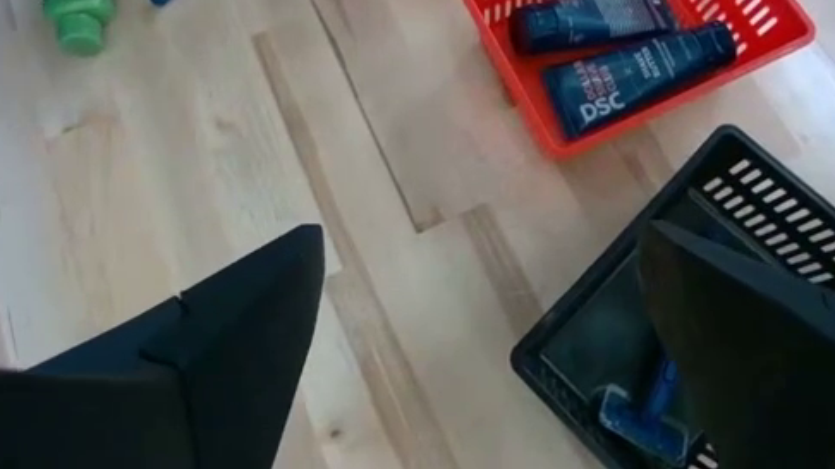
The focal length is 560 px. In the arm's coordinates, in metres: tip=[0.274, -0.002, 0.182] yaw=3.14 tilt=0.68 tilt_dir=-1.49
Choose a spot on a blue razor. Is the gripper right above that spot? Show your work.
Blue razor: pixel (634, 406)
Where the gripper would land: (487, 311)
Offset right in the image ≈ 0.071 m
Offset up in the image ≈ -0.045 m
Image right, in the arm's axes = (cos(yaw), sin(yaw)) = (cos(3.14), sin(3.14)) = (-1.000, 0.002)
Image up, in the arm's axes = (-sin(yaw), cos(yaw)) = (-0.002, -1.000)
Move = offset right × image right + offset up × image up = 0.071 × (-1.000, 0.002) + (-0.045) × (-0.002, -1.000) = (-0.071, 0.045) m
Goal = tip + move = (0.274, -0.002) + (-0.071, 0.045) = (0.203, 0.043) m
Length of the move = √((-0.071)² + 0.045²) = 0.084 m
Lined up (within 0.02 m)? 0.084 ≥ 0.02, so no
